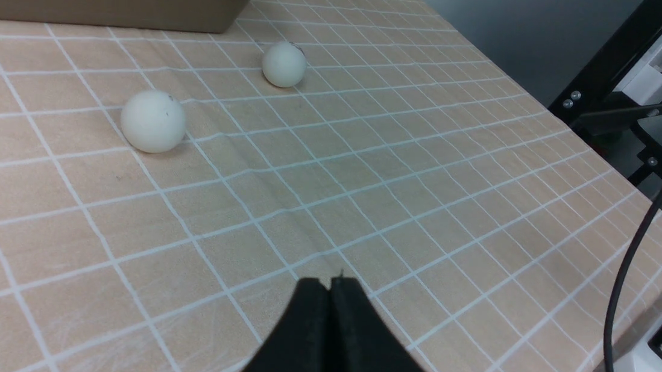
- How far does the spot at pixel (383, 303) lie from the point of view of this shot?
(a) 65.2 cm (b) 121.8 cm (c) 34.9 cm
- c
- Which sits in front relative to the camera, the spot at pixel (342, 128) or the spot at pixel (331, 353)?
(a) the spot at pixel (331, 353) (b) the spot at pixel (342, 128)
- a
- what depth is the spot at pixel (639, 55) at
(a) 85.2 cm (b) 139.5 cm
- a
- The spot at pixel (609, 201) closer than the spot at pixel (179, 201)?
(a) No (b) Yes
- a
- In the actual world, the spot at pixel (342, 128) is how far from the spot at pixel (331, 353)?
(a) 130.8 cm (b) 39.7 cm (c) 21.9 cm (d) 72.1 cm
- b
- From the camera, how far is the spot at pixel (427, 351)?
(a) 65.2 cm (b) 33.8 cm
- b
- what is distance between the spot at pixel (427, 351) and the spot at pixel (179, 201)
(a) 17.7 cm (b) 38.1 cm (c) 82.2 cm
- a
